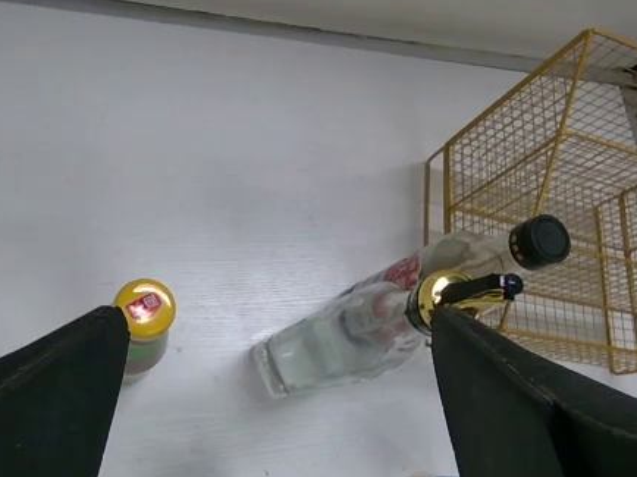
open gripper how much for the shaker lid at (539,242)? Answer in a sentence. The width across the shaker lid at (539,242) works out to 0.036 m.
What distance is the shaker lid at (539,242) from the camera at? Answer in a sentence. From the lens, the shaker lid at (539,242) is about 0.343 m away.
